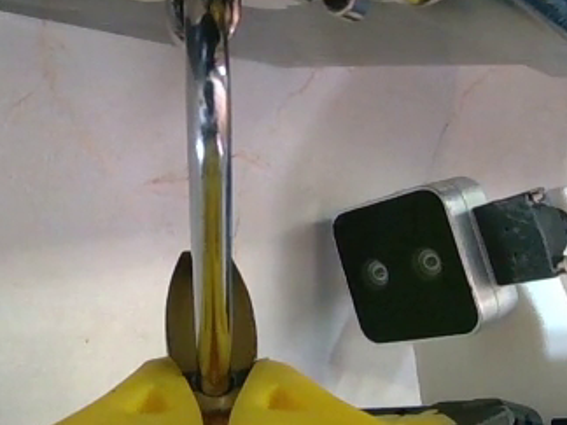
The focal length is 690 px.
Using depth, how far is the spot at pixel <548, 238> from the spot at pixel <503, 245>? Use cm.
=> Around 1.1 centimeters.
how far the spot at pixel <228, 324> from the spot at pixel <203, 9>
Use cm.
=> Around 3.8 centimeters.
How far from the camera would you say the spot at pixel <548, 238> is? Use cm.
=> Around 18.9 centimeters.
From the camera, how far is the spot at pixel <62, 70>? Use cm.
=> Around 12.6 centimeters.
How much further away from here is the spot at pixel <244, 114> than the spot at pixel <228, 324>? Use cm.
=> Around 9.4 centimeters.
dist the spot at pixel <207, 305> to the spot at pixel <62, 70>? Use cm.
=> Around 6.6 centimeters.
